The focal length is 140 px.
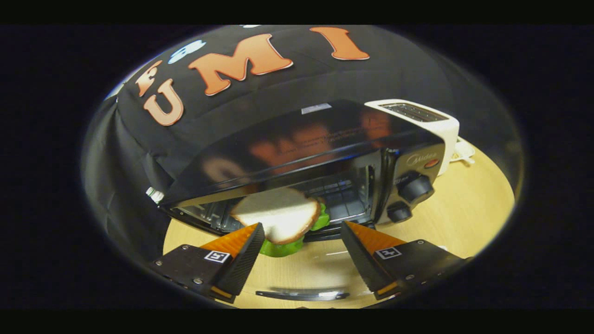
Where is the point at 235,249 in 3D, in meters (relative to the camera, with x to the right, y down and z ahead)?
(-0.028, 0.075, 0.096)

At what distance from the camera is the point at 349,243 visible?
10.0 cm

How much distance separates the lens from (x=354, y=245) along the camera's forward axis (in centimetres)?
8.7

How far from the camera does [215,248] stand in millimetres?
94

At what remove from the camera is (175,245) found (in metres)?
0.410

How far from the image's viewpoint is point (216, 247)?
0.315 feet

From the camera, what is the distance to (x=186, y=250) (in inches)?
2.89

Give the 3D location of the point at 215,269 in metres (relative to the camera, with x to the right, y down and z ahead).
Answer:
(-0.033, 0.068, 0.059)

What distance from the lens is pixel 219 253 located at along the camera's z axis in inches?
3.08

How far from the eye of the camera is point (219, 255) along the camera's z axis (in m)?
0.076

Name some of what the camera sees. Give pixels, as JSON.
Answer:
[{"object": "door handle", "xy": [301, 294]}, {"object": "white slot toaster", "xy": [427, 118]}, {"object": "wooden counter", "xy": [468, 208]}, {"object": "black toaster oven", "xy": [325, 157]}, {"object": "sandwich", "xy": [280, 221]}]
